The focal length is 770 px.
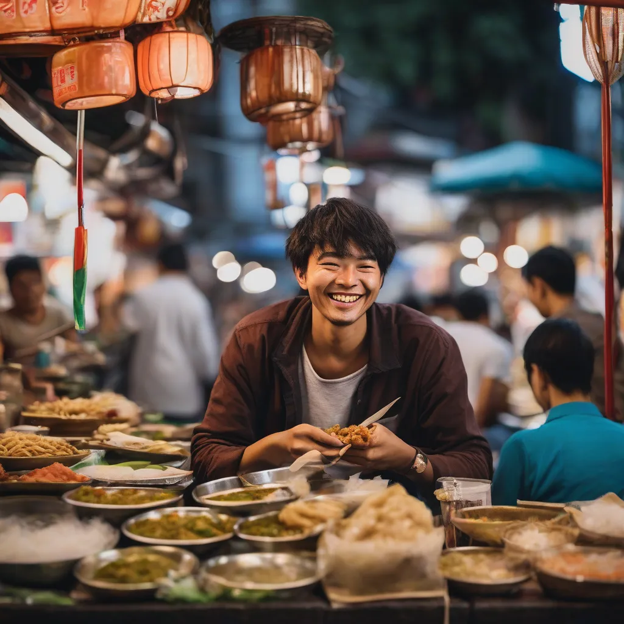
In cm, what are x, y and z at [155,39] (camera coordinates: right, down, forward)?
(-82, -142, 402)

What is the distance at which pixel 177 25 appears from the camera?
4102mm

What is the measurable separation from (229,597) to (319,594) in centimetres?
30

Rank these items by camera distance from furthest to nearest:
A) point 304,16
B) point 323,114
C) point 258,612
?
point 323,114, point 304,16, point 258,612

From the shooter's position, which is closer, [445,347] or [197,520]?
[197,520]

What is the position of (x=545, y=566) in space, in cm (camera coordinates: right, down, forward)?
(75, 82, 249)

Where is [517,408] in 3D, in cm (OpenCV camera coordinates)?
(203, 95, 764)

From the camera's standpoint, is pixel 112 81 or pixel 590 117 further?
pixel 590 117

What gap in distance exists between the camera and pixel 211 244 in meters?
27.7

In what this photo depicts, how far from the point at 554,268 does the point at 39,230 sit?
8.03 m

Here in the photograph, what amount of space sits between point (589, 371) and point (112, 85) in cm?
275

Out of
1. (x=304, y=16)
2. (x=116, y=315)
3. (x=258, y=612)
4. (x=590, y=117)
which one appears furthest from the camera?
(x=590, y=117)

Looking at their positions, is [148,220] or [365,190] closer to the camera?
[148,220]

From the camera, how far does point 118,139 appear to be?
644cm

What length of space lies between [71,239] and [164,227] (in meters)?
8.01

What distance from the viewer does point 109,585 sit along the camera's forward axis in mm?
2383

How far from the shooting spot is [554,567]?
2502 millimetres

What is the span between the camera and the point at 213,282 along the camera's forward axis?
26281 millimetres

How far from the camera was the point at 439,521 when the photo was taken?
3.04m

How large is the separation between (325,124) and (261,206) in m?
23.9

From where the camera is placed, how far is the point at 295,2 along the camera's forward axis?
2355 centimetres

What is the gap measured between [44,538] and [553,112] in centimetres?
1844

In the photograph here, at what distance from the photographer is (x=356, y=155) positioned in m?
17.4
